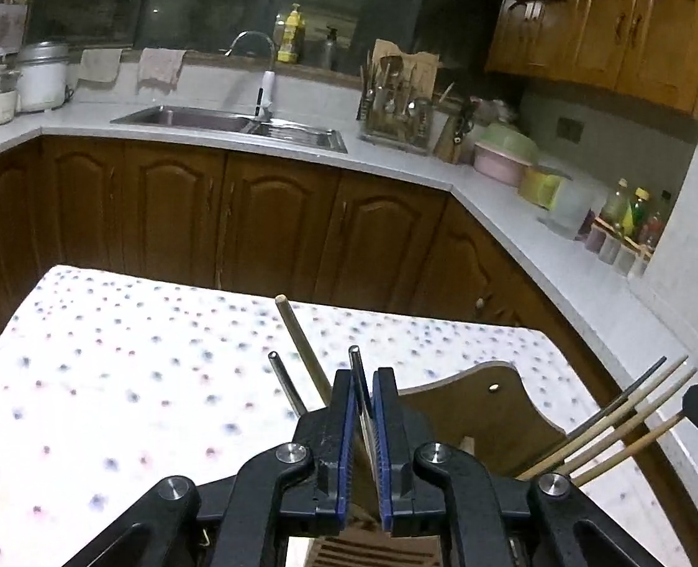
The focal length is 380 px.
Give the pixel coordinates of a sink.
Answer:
(229, 123)

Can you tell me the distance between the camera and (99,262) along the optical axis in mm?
1164

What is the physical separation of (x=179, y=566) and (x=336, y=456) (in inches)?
1.69

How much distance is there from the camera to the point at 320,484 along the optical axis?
7.1 centimetres

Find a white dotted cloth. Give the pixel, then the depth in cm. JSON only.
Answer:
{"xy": [130, 372], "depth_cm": 33.2}

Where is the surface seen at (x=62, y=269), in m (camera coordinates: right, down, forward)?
(-0.403, -0.020, 0.429)

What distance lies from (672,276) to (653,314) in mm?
100

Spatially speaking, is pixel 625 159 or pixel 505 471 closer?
pixel 505 471

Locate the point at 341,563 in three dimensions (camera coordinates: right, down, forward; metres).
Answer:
(-0.006, 0.172, 0.190)

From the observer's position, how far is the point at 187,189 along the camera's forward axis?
1082mm

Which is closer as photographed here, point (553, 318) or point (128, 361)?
point (128, 361)

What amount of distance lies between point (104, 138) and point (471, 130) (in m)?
1.336

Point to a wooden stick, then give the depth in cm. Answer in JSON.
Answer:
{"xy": [300, 341], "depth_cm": 13.5}

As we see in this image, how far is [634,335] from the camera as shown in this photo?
1.804 feet

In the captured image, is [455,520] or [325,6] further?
[325,6]

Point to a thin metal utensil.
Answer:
[356, 366]

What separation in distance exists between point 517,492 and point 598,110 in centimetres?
158.7

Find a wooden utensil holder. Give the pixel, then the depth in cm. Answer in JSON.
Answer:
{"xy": [477, 415], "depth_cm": 19.7}

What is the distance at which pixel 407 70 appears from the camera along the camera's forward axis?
1283 millimetres

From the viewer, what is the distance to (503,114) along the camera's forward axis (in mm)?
1582

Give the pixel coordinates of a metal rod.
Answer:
[285, 381]

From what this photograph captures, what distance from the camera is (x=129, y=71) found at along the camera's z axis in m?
1.276

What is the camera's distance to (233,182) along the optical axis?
43.02 inches
